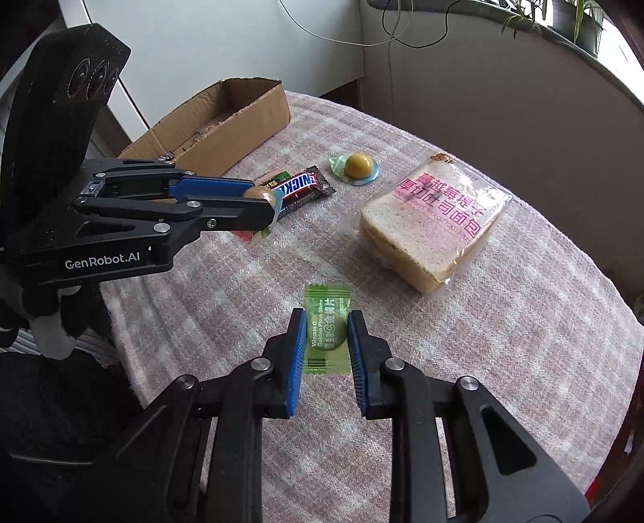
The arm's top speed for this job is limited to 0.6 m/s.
**I'm trying to tell which is farther from the camera, the point at (x=326, y=330) or the checked tablecloth at (x=483, y=342).**
checked tablecloth

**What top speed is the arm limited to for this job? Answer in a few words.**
0.6 m/s

**Estimate the distance from the camera to the point at (x=270, y=420). Report lengths in centimeters.**
14.4

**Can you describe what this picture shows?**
Black robot grippers reach over a cloth-covered table holding a few packaged snacks and an open box.

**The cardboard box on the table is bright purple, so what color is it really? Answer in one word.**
Brown

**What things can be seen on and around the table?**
A cardboard box, a Snickers bar, small wrapped snacks, packaged bread, and robot grippers are in view.

